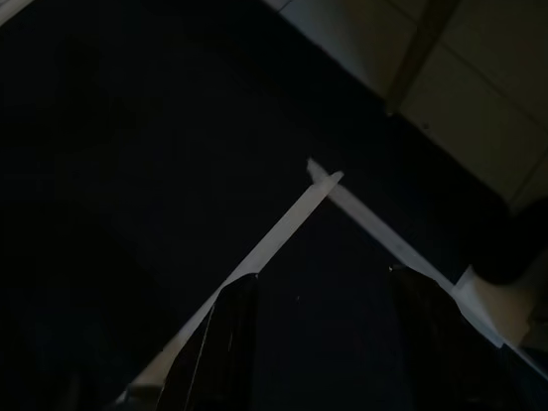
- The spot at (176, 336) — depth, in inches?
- Somewhere near 22.6 in.
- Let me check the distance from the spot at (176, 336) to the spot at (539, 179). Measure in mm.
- Looks like 632 mm.
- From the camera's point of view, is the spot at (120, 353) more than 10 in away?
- Yes
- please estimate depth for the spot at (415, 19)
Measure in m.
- 0.714 m from the camera.
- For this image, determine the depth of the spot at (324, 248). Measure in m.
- It's roughly 0.606 m from the lens.
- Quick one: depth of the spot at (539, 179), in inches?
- Maybe 25.6 in.
